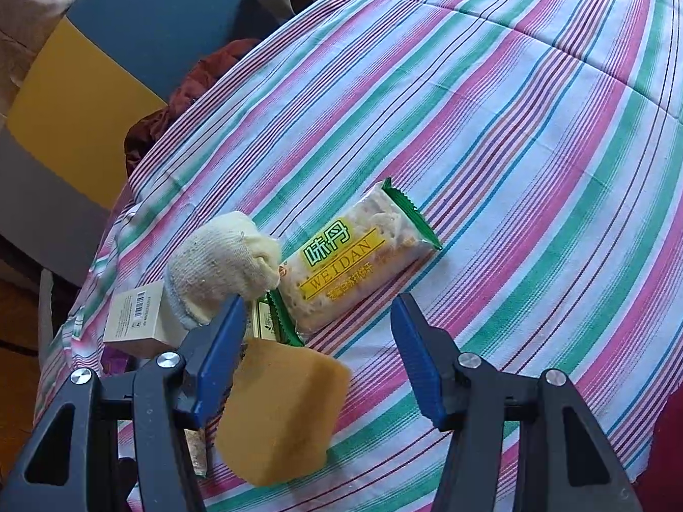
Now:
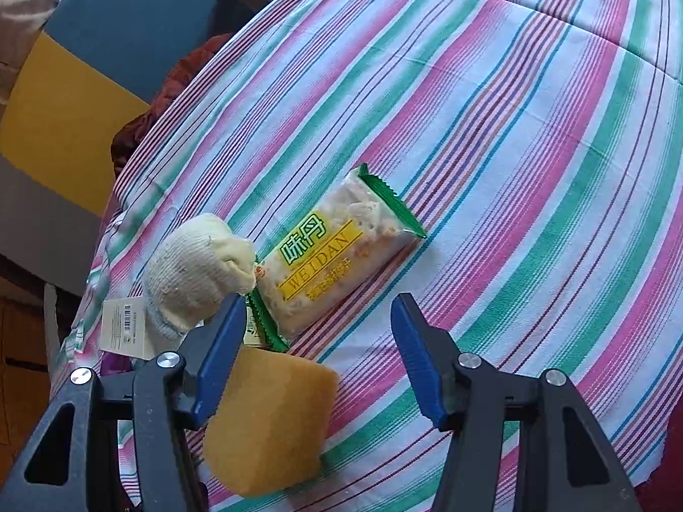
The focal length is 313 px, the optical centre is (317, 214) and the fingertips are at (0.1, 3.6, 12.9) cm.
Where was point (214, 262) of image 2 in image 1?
[244, 258]
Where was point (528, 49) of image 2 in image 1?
[543, 83]
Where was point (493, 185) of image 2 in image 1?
[504, 205]
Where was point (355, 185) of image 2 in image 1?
[380, 196]
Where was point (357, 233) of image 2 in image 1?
[379, 241]
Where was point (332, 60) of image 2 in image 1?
[359, 77]
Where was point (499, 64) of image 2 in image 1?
[516, 96]
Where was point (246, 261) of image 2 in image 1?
[274, 259]
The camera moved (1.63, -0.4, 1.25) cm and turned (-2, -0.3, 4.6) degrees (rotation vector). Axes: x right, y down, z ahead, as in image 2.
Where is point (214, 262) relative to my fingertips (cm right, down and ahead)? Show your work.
Same point in image 1: (244, 258)
Lens distortion: too large to triangulate
Estimated depth ≈ 15.1 cm
Right of the camera ≈ -5.3 cm
Down from the camera ≈ 2.5 cm
From the fingertips = (right, down, depth) - fingertips = (-5.3, 2.5, 15.1) - (0.1, 3.6, 12.9) = (-5.4, -1.1, 2.2) cm
Is that point where the fingertips would close? no
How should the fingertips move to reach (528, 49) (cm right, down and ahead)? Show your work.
Same point in image 1: (543, 83)
Lens distortion: too large to triangulate
Estimated depth ≈ 15.1 cm
Right of the camera ≈ 13.9 cm
Down from the camera ≈ -10.9 cm
From the fingertips = (right, down, depth) - fingertips = (13.9, -10.9, 15.1) - (0.1, 3.6, 12.9) = (13.8, -14.5, 2.2) cm
Is that point where the fingertips would close? no
